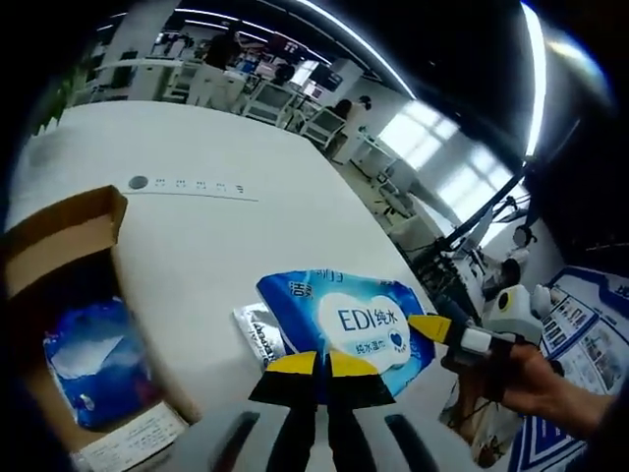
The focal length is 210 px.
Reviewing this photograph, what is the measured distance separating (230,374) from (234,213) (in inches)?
10.26

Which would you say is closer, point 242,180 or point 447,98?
point 242,180

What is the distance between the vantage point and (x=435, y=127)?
10.608ft

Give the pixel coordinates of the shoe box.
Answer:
[59,246]

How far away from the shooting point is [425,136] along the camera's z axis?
342.6 centimetres

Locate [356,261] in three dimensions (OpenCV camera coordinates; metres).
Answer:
(0.075, 0.013, 0.467)

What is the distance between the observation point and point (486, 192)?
2.85m

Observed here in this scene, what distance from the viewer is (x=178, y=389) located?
0.13 meters

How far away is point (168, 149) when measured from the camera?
1.067ft

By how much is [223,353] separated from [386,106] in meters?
5.25

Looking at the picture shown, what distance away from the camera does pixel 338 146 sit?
9.832 feet

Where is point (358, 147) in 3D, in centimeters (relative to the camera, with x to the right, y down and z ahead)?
(68.5, -210.7, 364.3)

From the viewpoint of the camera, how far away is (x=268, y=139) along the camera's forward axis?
2.183ft

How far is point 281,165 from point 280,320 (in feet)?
1.81

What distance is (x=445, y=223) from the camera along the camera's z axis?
229.7 centimetres

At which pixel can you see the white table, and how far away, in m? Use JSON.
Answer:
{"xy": [246, 236], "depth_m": 0.322}

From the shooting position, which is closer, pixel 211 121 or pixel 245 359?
pixel 245 359

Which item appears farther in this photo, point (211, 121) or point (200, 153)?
point (211, 121)

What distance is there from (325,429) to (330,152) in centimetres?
349.8
